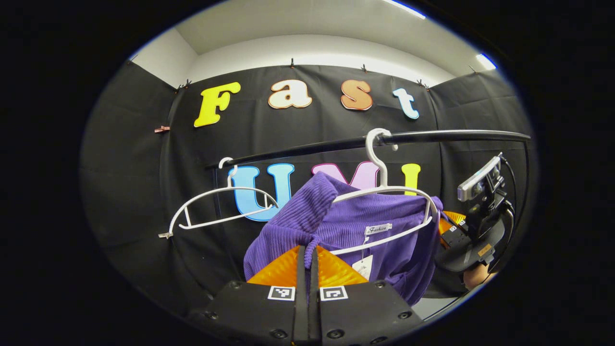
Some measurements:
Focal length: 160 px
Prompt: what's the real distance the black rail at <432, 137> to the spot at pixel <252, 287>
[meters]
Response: 0.262 m

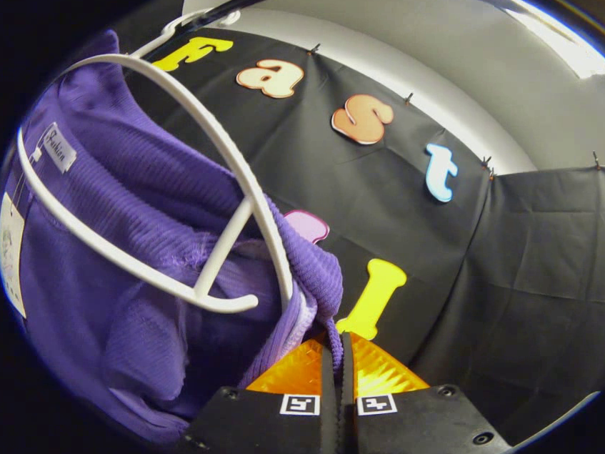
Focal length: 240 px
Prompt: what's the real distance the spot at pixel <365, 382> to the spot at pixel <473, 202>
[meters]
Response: 1.070 m

